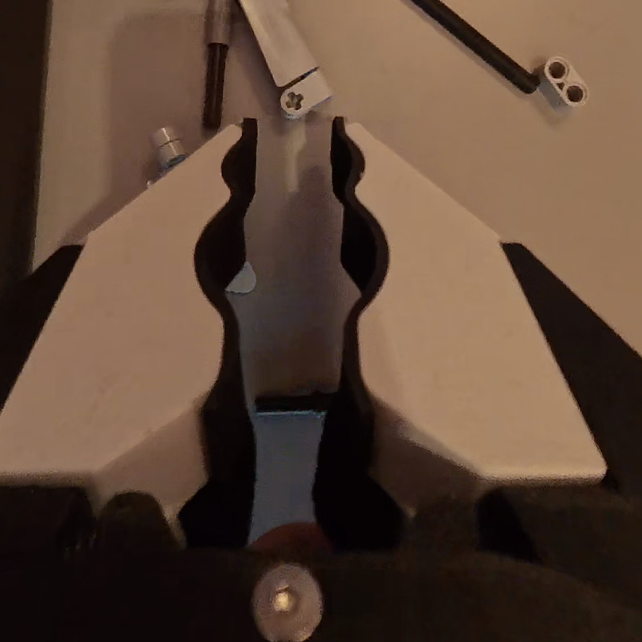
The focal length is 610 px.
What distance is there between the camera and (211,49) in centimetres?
15.2

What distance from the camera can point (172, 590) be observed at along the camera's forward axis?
0.184 ft

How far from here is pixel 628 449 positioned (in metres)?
0.072

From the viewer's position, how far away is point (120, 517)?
63 mm

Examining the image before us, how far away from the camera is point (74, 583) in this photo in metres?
0.056

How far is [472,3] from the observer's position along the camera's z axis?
0.160 metres

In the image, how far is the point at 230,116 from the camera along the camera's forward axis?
15.9 cm

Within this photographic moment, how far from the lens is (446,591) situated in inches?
2.25

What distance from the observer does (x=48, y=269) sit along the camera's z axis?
8.7cm
